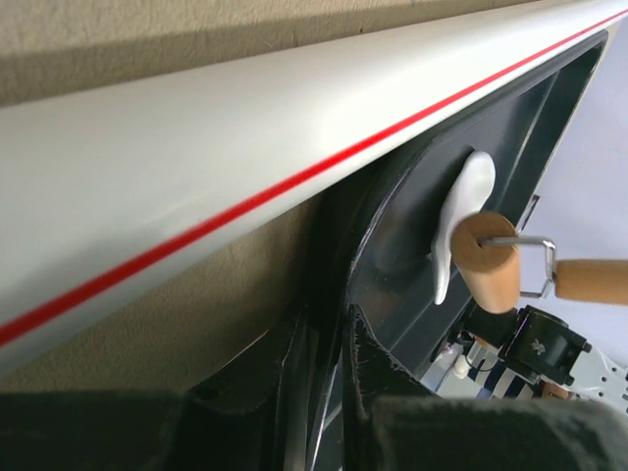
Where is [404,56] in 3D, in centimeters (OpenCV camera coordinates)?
(2.0, -3.8, 8.9)

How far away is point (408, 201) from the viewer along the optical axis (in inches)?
7.12

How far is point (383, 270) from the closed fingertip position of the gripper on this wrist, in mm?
54

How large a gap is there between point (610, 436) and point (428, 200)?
175 millimetres

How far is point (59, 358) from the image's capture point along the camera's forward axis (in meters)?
0.080

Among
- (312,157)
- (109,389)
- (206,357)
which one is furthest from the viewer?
(206,357)

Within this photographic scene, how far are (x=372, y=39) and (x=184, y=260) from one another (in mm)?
61

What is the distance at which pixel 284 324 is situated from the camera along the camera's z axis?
11.5 centimetres

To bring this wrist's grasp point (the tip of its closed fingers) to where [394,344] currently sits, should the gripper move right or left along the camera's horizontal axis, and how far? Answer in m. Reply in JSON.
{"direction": "right", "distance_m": 0.048}

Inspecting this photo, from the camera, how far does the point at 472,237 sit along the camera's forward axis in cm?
18.8

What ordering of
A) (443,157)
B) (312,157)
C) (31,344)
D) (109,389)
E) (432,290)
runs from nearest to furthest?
(31,344), (312,157), (109,389), (443,157), (432,290)

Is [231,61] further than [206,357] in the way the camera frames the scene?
No

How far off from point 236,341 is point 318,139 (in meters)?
0.080

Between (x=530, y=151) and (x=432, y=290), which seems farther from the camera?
(x=530, y=151)

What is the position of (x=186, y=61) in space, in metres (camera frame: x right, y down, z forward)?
(-0.021, -0.029, 0.072)

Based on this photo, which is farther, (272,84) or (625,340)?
(625,340)

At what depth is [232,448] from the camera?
1.79 inches

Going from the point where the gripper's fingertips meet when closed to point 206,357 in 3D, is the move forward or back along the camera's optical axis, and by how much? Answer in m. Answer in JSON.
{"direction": "back", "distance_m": 0.027}

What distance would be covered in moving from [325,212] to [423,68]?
0.049m

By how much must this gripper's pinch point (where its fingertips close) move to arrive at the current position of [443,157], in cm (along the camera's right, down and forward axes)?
(5.4, -6.1, 3.9)

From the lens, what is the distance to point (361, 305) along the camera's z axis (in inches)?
7.46

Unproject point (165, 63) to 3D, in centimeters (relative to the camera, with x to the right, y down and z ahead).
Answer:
(-2.4, -2.8, 6.9)

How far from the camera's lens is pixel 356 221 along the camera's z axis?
0.368 ft

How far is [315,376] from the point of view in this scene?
0.380 feet

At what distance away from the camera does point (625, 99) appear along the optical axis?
0.596 meters

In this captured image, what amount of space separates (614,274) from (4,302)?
0.233 m
